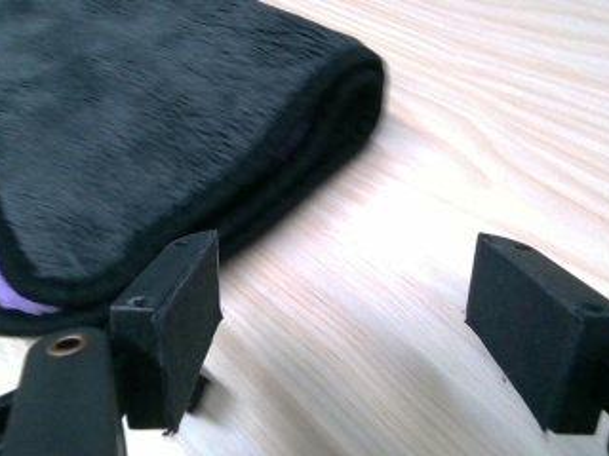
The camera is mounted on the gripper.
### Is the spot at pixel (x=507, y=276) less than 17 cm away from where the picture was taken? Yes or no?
yes

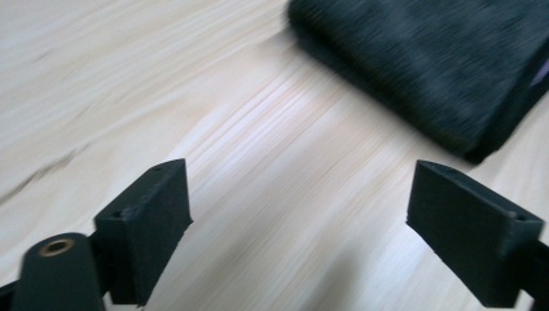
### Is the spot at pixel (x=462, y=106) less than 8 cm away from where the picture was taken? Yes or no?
no

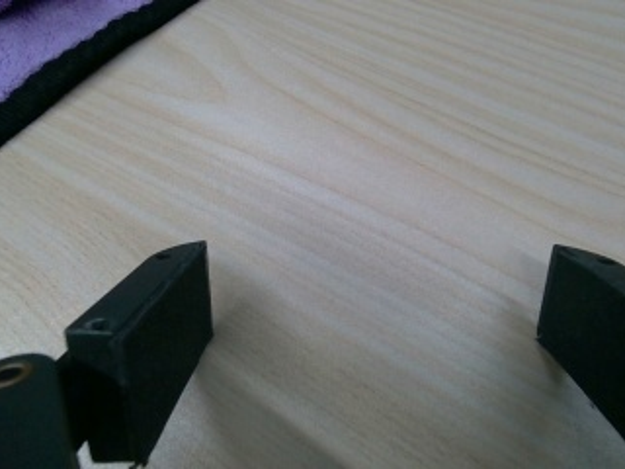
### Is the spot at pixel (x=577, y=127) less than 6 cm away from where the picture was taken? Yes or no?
no

